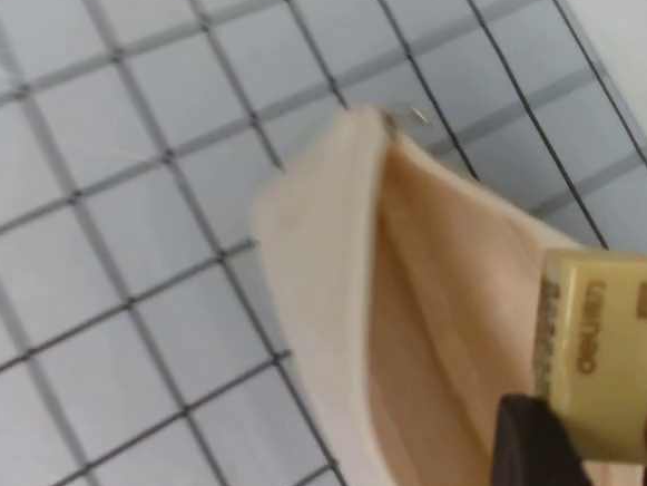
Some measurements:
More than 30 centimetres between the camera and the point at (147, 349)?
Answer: no
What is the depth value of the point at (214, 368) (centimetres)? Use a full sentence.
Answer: The point at (214, 368) lies at roughly 24.8 centimetres from the camera.
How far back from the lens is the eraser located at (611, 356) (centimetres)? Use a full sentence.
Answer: The z-distance from the camera to the eraser located at (611, 356) is 11.1 centimetres.
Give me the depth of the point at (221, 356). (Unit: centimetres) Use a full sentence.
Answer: From the look of it, the point at (221, 356) is 25.0 centimetres from the camera.
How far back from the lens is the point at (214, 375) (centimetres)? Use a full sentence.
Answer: The camera's distance to the point at (214, 375) comes out to 24.7 centimetres.
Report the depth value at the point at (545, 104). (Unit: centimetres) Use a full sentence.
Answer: The point at (545, 104) sits 29.6 centimetres from the camera.
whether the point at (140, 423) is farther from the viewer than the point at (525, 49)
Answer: no
